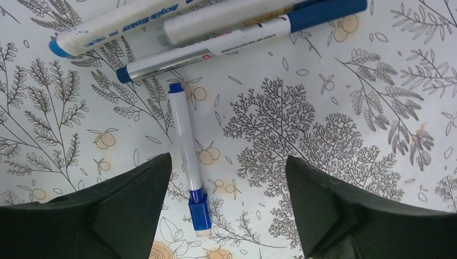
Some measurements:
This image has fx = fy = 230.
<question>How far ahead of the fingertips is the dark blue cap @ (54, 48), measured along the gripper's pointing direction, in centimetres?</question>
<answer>Roughly 3.0 cm.</answer>
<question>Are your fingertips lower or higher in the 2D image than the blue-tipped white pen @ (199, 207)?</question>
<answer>The fingertips are higher in the 2D image.</answer>
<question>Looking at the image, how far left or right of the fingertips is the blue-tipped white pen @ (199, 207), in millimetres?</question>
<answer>Just about 19 mm to the left.</answer>
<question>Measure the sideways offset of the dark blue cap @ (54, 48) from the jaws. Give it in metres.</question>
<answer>Something like 0.091 m to the left.</answer>
